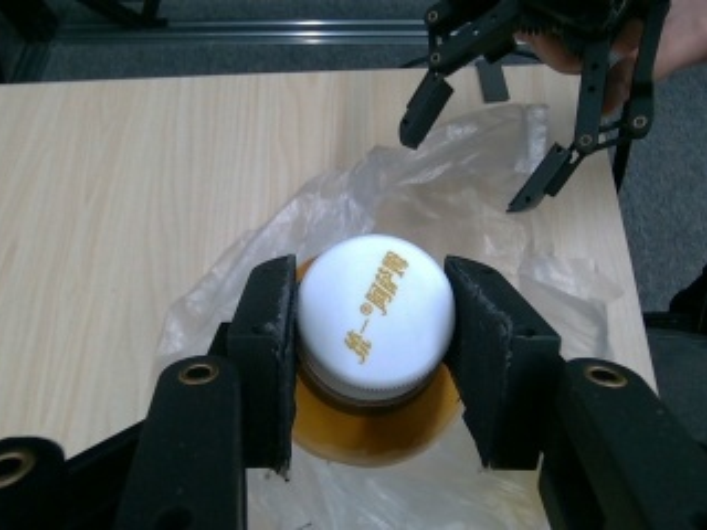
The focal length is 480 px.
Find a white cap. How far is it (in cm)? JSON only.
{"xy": [376, 310], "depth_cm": 8.8}
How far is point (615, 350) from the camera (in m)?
0.322
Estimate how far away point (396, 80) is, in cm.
42.2
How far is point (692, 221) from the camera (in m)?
1.005
